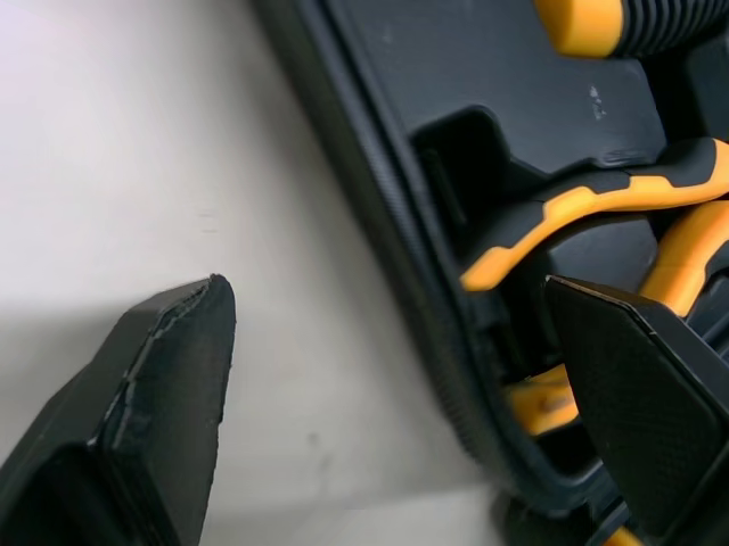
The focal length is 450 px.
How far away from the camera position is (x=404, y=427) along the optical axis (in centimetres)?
11.5

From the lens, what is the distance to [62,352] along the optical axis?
0.087 meters

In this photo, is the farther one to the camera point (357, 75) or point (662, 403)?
point (357, 75)

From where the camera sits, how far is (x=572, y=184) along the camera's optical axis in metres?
0.112

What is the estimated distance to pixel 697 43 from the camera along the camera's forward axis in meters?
0.136

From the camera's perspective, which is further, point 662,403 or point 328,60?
point 328,60

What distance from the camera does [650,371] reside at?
0.217ft

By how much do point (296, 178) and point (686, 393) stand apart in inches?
3.21

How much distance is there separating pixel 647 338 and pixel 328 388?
0.217 feet

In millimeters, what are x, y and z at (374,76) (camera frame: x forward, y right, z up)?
(89, 2, 39)

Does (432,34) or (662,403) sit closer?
(662,403)

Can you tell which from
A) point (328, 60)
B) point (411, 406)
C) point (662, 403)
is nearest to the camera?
point (662, 403)

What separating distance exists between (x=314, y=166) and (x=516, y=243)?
5.0 cm

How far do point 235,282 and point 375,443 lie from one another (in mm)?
52

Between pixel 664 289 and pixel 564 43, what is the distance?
7.1 cm

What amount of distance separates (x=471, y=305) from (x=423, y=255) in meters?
0.016

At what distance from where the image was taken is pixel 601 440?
0.257 ft

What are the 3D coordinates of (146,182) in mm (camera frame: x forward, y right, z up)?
(93, -46, 19)

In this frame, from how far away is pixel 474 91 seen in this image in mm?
102

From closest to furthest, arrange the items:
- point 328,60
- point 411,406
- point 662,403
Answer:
point 662,403
point 328,60
point 411,406

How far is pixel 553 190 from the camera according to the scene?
110 mm

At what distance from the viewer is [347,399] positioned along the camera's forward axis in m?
0.107

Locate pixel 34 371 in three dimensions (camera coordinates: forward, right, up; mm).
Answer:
(85, -63, -19)
